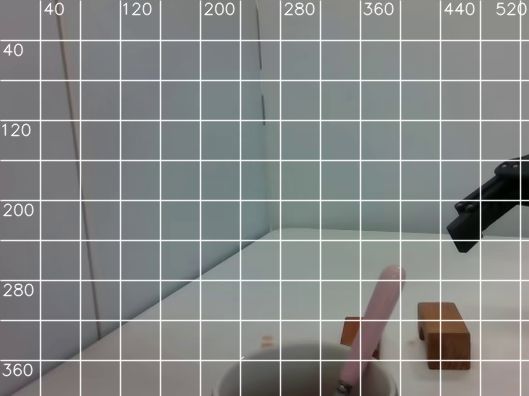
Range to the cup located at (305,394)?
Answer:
Approximately 26.9 centimetres.
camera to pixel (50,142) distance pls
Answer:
Approximately 46.5 centimetres.
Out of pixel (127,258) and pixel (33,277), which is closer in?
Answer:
Pixel (33,277).
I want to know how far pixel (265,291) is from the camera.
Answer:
Approximately 61.0 centimetres.
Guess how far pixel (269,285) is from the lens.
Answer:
Approximately 62.9 centimetres.
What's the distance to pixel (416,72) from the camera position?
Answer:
Approximately 76.0 centimetres.
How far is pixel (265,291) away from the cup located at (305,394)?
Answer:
Approximately 34.2 centimetres.
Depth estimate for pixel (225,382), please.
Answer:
Approximately 25.0 centimetres.
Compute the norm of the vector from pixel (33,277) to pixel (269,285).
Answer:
Approximately 25.9 centimetres.
